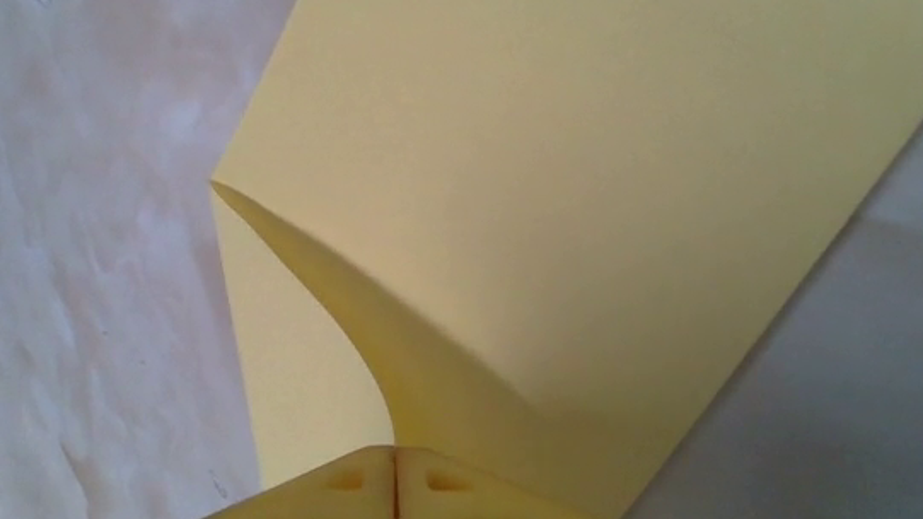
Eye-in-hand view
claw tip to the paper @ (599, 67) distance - 6.6 centimeters.
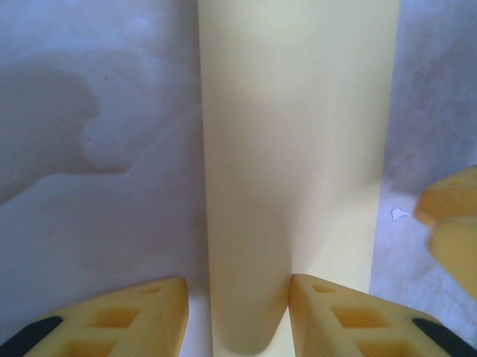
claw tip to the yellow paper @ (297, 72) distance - 7.2 centimeters.
